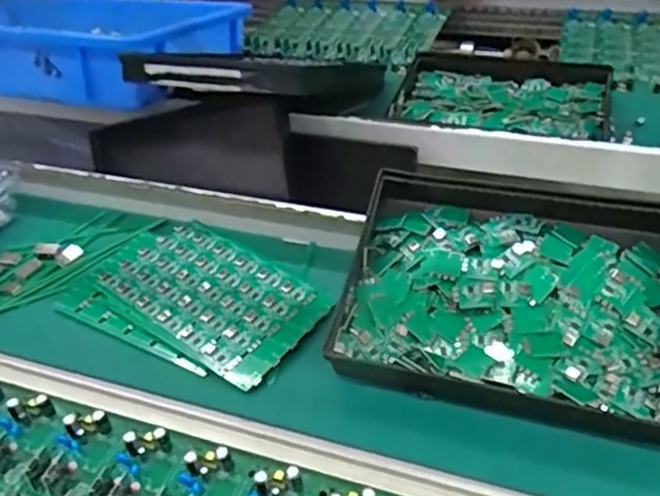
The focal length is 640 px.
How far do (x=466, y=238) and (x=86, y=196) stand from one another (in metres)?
0.38

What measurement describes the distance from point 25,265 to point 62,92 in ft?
0.81

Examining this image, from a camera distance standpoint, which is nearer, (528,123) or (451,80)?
(528,123)

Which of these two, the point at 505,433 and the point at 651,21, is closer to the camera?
the point at 505,433

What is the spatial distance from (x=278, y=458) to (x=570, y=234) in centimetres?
26.7

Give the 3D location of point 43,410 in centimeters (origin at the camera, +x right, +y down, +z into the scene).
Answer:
(-20.2, 11.5, 45.3)

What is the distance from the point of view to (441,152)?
25.49 inches

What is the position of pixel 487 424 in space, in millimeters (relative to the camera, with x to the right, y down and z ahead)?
(104, 117, 424)

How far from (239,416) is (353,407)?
0.08m

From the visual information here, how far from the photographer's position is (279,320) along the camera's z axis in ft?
1.61

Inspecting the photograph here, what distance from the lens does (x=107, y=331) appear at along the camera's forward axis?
0.51 meters

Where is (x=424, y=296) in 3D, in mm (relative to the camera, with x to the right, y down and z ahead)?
(68, 35, 464)

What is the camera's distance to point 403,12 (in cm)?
103.5

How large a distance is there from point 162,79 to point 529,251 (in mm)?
369

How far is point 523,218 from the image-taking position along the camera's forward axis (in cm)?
49.5

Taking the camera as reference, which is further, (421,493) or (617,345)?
(617,345)

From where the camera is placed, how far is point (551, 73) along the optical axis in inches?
29.73

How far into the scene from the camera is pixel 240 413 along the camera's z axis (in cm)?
44.2

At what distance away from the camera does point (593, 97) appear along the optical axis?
717 mm

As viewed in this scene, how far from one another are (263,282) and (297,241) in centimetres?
6.6

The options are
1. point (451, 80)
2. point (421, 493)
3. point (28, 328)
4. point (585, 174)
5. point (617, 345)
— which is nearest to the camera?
point (421, 493)

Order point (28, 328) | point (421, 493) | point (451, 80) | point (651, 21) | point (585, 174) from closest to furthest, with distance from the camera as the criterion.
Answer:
point (421, 493), point (28, 328), point (585, 174), point (451, 80), point (651, 21)

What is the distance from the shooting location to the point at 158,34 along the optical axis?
0.68 metres
